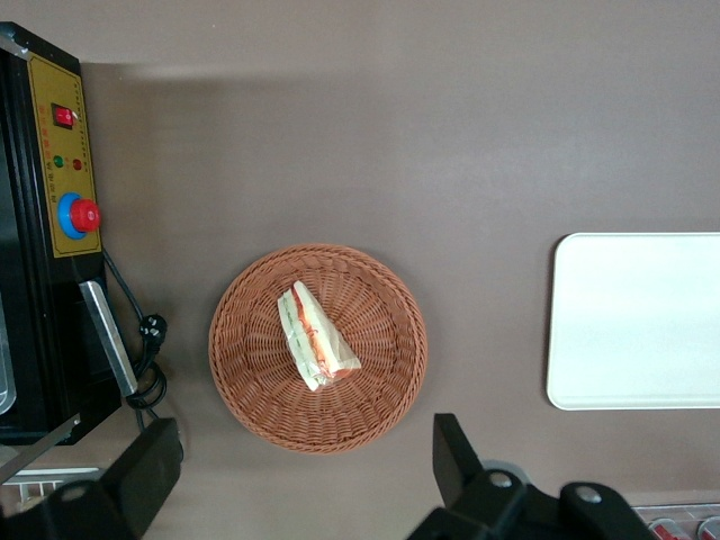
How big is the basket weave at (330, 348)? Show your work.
Real size ≈ 29.0 cm
Opposite edges: (209, 348), (426, 348)
Apparent size = 426 − 209 = 217 px
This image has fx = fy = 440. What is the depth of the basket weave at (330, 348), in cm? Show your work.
Distance from the camera = focal length × real size / apparent size = 440 × 29.0 / 217 = 58.8 cm
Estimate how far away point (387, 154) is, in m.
0.603
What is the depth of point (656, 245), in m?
0.624
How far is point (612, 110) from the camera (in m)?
0.599
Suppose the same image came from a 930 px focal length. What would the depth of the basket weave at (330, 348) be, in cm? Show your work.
Distance from the camera = focal length × real size / apparent size = 930 × 29.0 / 217 = 124.3 cm
